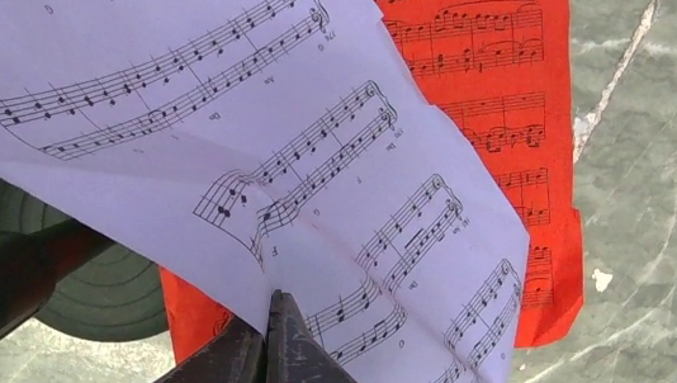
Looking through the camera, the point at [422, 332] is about 202 mm away.
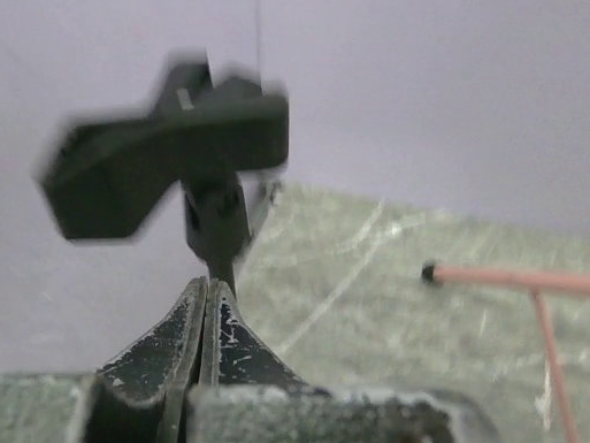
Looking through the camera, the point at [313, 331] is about 460 mm away.
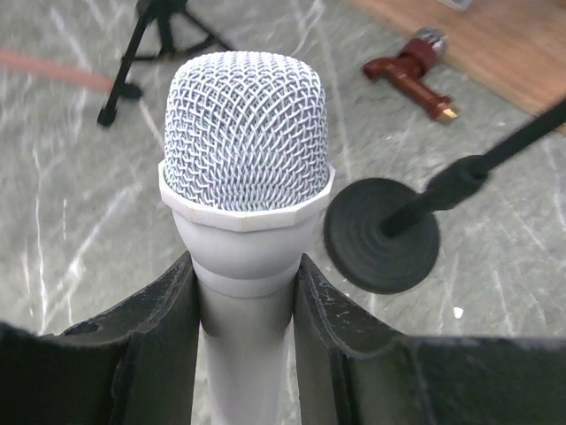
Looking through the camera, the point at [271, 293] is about 114 mm away.
